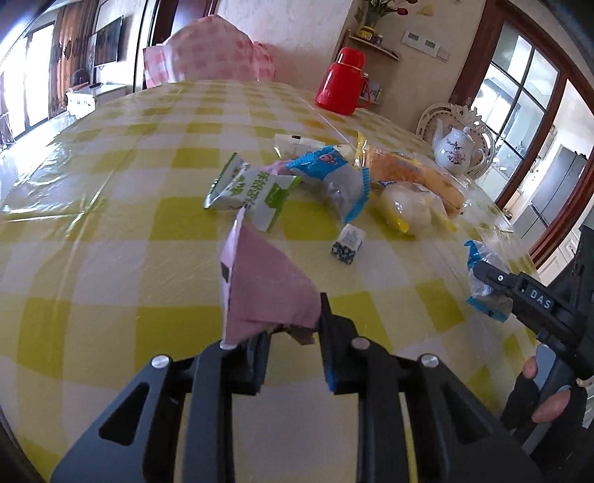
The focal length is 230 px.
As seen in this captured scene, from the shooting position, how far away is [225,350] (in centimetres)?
7.4

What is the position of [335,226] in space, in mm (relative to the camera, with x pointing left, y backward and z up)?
(-39, -228, 18)

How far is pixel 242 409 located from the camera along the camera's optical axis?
98 mm

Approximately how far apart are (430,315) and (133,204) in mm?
296

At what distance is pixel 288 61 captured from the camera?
42.53 inches

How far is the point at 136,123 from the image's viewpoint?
291 mm

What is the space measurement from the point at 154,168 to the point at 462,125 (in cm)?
159.4

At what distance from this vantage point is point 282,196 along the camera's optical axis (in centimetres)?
19.5

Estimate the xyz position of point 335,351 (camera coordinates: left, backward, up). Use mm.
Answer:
(-14, -77, -40)

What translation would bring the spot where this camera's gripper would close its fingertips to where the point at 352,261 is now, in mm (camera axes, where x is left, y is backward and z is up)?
(-49, -64, 19)

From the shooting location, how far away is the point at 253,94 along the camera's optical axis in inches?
22.58

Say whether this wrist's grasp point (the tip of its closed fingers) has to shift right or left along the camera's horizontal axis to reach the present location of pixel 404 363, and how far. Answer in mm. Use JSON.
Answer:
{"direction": "right", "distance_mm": 42}

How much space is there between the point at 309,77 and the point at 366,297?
1398 millimetres

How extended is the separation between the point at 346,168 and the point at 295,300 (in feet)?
0.625

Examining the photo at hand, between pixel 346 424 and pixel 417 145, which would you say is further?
pixel 417 145

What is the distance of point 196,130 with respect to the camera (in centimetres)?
30.7

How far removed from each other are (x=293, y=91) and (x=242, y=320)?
0.931 m

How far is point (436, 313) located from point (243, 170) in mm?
225

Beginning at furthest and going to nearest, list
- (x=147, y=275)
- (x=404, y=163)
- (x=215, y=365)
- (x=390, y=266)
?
(x=404, y=163) → (x=390, y=266) → (x=147, y=275) → (x=215, y=365)

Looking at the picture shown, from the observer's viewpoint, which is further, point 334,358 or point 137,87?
point 137,87

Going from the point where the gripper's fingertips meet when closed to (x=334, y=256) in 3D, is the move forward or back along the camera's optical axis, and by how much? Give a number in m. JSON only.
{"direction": "forward", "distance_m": 0.066}

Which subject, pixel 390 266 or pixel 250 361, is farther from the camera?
pixel 390 266

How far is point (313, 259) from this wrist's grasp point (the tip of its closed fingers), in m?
0.063

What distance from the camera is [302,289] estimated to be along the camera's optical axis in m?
0.092

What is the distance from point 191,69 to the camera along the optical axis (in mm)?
807

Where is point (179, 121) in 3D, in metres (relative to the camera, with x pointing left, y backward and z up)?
(0.208, -0.324, 0.217)

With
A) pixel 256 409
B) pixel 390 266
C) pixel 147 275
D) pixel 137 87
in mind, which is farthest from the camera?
pixel 137 87
